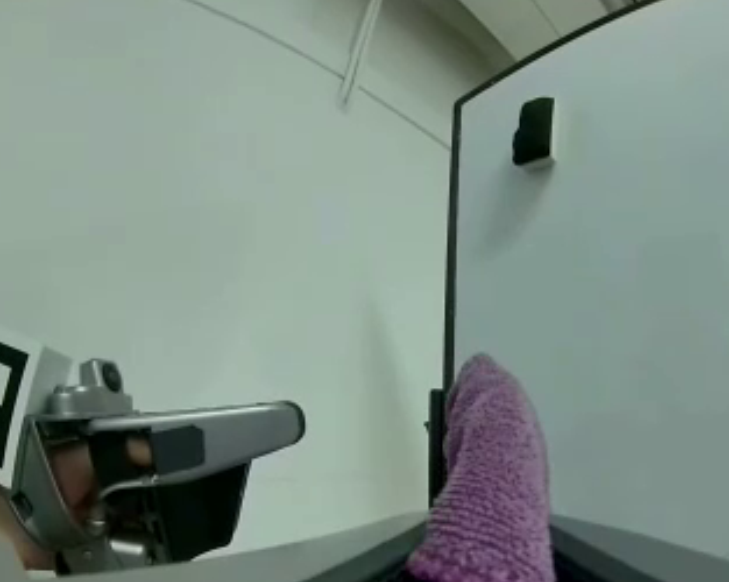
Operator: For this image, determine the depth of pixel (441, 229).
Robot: Pixel (441, 229) sits 121 cm from the camera.
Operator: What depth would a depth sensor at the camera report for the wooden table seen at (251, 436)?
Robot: This image doesn't seem to have a wooden table in it.
